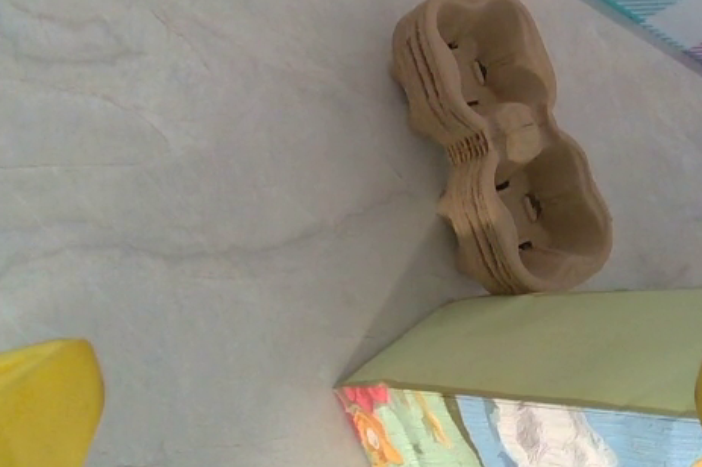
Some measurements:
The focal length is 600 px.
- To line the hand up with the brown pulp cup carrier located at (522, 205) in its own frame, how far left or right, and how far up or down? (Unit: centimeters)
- 9.3 cm to the right; 15.7 cm down
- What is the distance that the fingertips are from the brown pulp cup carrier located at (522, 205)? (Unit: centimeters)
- 35.5 cm
